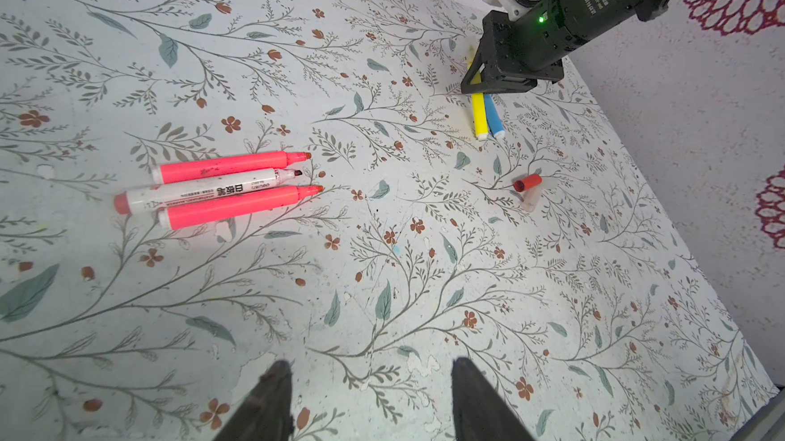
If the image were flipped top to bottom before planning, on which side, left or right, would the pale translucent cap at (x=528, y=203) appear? right
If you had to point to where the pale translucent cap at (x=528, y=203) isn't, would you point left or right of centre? left
